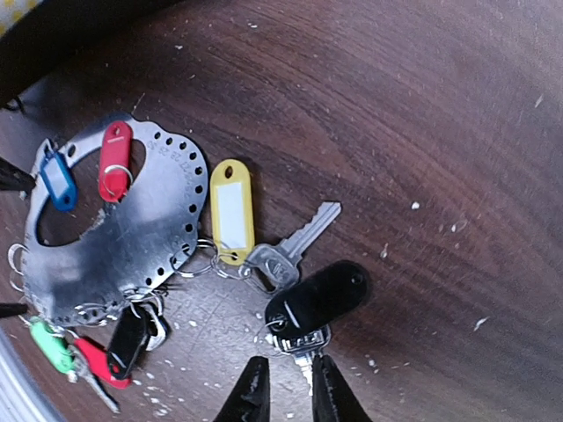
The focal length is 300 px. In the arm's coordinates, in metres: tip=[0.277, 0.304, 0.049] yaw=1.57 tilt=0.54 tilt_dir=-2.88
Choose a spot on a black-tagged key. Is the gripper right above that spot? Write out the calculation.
Black-tagged key: pixel (318, 297)
Spot straight below the gripper: (301, 340)
Offset right in the picture ≈ 0.008 m
Offset up in the picture ≈ 0.019 m
Picture right, in the arm's axes = (cos(yaw), sin(yaw)) = (cos(1.57), sin(1.57)) = (0.001, 1.000)
Picture up, in the arm's axes = (-sin(yaw), cos(yaw)) = (-1.000, 0.001)
Move = offset right · picture right + offset up · picture up = 0.008 · (0.001, 1.000) + 0.019 · (-1.000, 0.001) = (-0.019, 0.008) m
Goal = tip + move = (0.277, 0.304) + (-0.019, 0.008) = (0.258, 0.312) m
Distance to move = √((-0.019)² + 0.008²) = 0.021 m
Lined up (within 0.02 m)? 0.021 ≥ 0.02, so no
